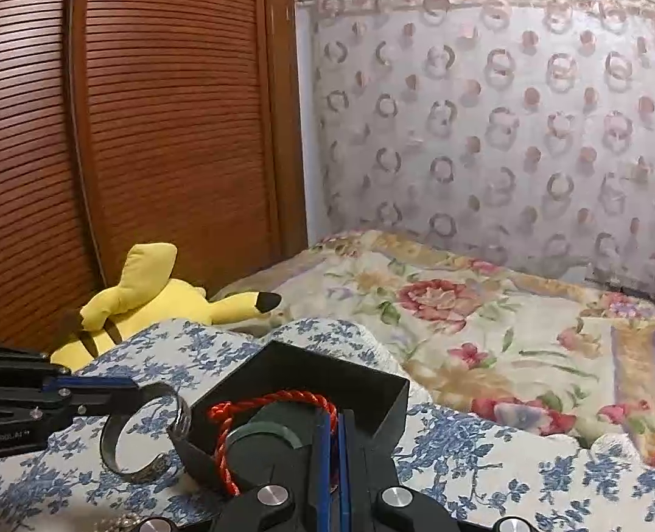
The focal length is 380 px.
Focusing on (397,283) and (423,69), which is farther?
(423,69)

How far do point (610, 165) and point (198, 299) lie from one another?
1898 millimetres

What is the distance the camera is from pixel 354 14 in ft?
6.137

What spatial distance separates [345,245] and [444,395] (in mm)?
822

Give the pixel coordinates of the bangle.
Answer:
(141, 436)

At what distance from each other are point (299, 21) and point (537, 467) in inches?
99.49

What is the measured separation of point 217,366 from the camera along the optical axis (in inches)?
15.11

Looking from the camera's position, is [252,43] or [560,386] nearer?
[560,386]

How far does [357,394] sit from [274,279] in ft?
3.024

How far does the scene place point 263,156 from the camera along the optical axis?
132.8 cm

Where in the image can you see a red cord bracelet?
[269, 403]

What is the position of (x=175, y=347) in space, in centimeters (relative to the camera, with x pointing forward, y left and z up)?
(42.6, 18.7, -9.4)

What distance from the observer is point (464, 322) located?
0.962 m

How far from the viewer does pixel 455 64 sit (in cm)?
171.6

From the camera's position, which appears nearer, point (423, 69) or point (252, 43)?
point (252, 43)

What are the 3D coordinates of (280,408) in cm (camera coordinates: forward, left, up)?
(31.2, 4.2, -12.5)

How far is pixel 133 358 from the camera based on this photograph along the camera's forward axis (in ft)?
1.333

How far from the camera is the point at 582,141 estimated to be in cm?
148.8

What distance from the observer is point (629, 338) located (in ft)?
2.647

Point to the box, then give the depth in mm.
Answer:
[336, 369], 288 mm
